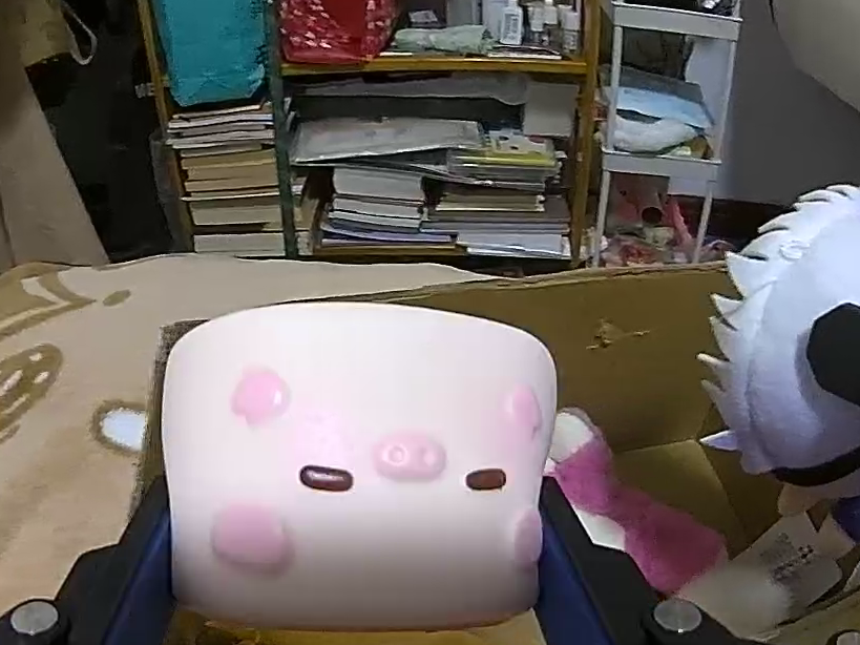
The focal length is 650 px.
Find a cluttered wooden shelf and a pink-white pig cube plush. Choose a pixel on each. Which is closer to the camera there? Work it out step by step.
Cluttered wooden shelf: pixel (364, 37), depth ≈ 89.3 cm
Pink-white pig cube plush: pixel (359, 467), depth ≈ 9.1 cm
Depths: 9.1 < 89.3
Closer: pink-white pig cube plush
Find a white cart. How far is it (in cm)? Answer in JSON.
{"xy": [669, 110], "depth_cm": 88.6}
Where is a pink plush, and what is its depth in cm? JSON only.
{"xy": [627, 520], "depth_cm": 21.9}
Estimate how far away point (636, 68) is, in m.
1.009
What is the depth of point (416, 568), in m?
0.090
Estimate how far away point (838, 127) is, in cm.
104.0
